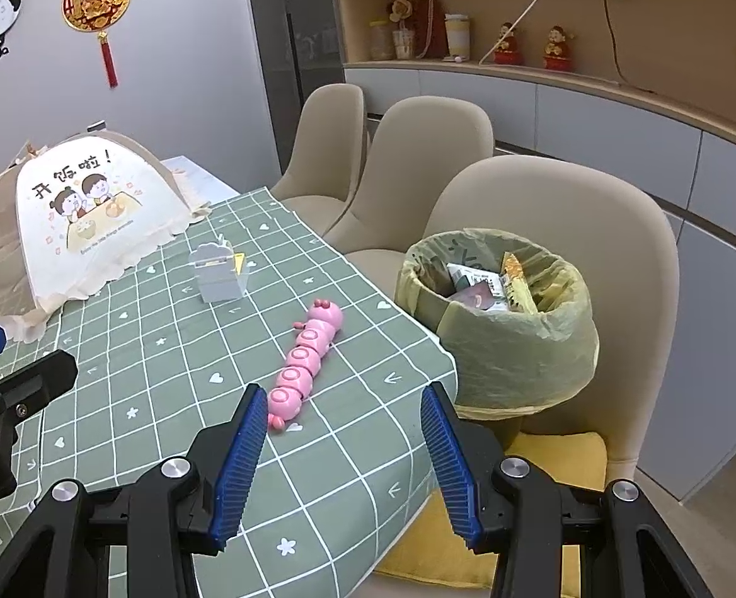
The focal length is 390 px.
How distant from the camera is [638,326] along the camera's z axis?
43.5cm

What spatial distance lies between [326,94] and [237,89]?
0.873m

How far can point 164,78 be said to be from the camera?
1.608m

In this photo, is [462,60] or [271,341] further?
[462,60]

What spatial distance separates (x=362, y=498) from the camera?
0.266 metres

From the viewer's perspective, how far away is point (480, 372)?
0.375m

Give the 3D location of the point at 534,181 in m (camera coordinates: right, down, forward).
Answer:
(0.234, -0.163, 0.492)

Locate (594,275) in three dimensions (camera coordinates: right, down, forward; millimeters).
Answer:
(309, -31, 466)

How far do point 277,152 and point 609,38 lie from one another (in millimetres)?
1913

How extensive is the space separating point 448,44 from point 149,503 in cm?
147.2

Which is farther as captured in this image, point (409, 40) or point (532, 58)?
point (409, 40)

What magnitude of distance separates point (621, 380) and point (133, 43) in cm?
230.8

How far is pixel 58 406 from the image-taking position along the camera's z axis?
33.5 cm

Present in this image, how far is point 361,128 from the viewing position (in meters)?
1.252

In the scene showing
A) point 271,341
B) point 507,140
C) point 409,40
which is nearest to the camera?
point 271,341

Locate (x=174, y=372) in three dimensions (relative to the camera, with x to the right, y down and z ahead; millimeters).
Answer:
(-206, 79, 376)

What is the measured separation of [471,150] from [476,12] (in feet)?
2.198

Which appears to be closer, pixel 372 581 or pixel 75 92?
pixel 372 581

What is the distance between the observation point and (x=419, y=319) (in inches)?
16.51

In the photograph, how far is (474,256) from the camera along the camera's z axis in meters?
0.532

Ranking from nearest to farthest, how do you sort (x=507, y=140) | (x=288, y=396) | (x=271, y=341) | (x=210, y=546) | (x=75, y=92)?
(x=210, y=546) → (x=288, y=396) → (x=271, y=341) → (x=507, y=140) → (x=75, y=92)

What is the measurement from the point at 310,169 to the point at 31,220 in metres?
1.168

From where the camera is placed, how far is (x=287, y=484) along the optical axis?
0.275 meters
